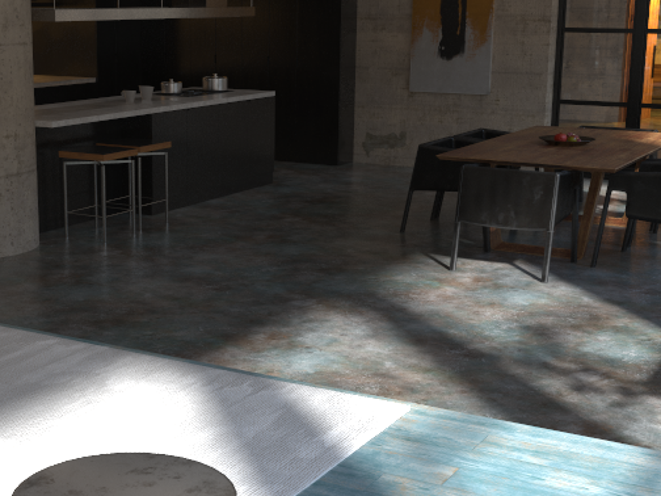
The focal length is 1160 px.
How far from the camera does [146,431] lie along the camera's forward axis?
12.8 feet

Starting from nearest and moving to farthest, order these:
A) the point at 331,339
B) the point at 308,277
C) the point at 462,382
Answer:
the point at 462,382 → the point at 331,339 → the point at 308,277

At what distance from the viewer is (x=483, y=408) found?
557 cm

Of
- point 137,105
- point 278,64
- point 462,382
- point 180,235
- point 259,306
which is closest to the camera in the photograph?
point 462,382

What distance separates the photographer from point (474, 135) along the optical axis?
34.4 ft

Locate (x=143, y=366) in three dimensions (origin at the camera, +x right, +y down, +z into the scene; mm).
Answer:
(-743, 473, 4576)

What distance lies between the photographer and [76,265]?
827 centimetres

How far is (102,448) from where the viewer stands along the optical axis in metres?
3.74

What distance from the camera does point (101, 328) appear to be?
22.0 ft

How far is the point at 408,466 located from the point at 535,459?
1.37 ft

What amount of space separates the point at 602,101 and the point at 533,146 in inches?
142

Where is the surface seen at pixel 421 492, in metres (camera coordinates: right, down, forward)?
(0.27, 0.73, 3.50)

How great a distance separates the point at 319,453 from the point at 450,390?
215 cm

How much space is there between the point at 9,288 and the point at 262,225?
281cm

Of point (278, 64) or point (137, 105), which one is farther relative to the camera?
point (278, 64)

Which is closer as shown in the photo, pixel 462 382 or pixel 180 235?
pixel 462 382

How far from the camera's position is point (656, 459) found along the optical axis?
3820mm

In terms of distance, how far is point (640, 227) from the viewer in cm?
1008

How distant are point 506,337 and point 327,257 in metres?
2.24

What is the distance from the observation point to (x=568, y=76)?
12.7m

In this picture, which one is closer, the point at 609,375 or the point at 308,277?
the point at 609,375

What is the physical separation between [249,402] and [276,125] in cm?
968

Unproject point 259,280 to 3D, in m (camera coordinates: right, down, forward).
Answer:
(-0.49, 0.22, 7.96)
